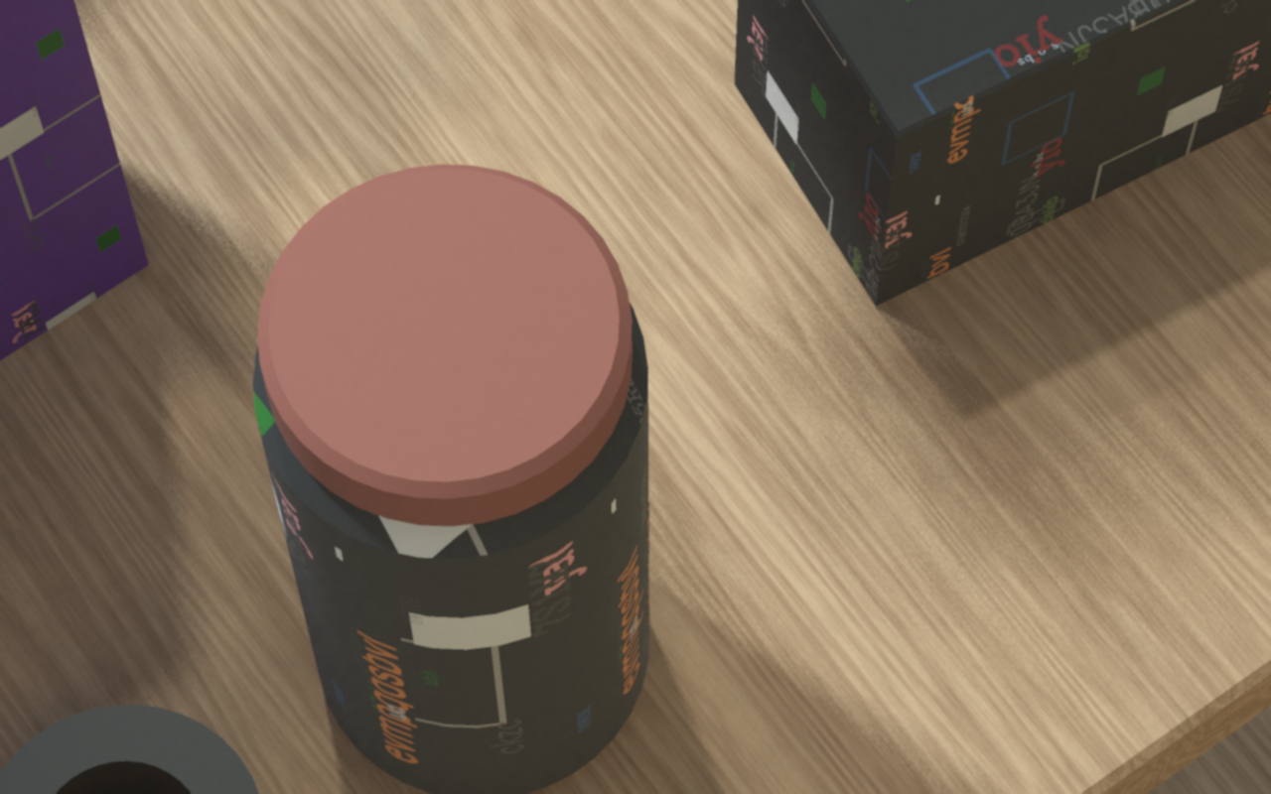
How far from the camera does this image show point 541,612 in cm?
59.4

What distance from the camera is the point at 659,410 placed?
71.4 cm

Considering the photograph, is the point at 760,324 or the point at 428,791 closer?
the point at 428,791

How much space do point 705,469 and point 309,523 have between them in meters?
0.15

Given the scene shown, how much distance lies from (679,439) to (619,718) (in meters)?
0.07

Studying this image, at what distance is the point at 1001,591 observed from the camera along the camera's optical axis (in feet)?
2.29

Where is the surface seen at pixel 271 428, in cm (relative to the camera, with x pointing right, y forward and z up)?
(-5.9, 57.2, -0.5)

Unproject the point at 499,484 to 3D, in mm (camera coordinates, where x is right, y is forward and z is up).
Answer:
(-21, 550, -14)

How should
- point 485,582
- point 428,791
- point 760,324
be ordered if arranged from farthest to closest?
point 760,324, point 428,791, point 485,582

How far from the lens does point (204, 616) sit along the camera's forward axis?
69.5 centimetres

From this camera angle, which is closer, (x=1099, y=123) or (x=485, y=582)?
(x=485, y=582)

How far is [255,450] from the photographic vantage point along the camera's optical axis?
0.71m

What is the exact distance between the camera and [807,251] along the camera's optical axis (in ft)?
2.39

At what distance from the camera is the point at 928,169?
2.228ft

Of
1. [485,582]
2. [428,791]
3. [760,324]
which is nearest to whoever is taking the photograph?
[485,582]

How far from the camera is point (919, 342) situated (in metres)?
0.72

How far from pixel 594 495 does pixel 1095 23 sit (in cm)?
16.4

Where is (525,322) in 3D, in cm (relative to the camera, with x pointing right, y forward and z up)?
(-1.8, 56.0, 1.2)

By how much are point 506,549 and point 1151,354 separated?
0.662 ft

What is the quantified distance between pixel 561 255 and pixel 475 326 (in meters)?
0.02

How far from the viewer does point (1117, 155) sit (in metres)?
0.72

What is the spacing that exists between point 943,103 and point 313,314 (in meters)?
0.15
